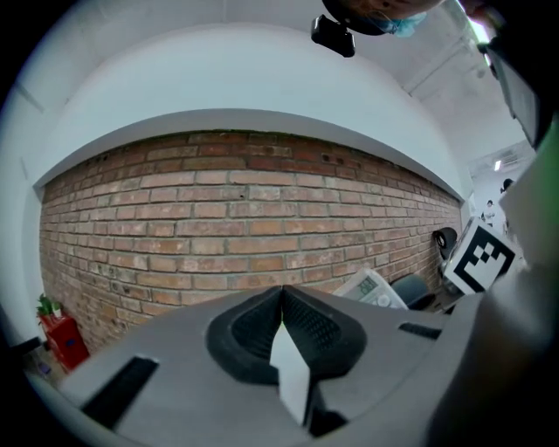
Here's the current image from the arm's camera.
Q1. At what distance from the camera does the calculator located at (371, 287) appear (mm)?
A1. 158

Q2. Is point (207, 294) less than 200 mm from the camera?
A2. No

Q3. does point (357, 234) sit closer to the lens than point (215, 120) does
A3. No

Q4. More than 300 mm between the camera and point (333, 245)?
A4. Yes

Q5. I'd like to know which is nearer the camera: point (193, 230) or point (341, 216).
A5. point (193, 230)

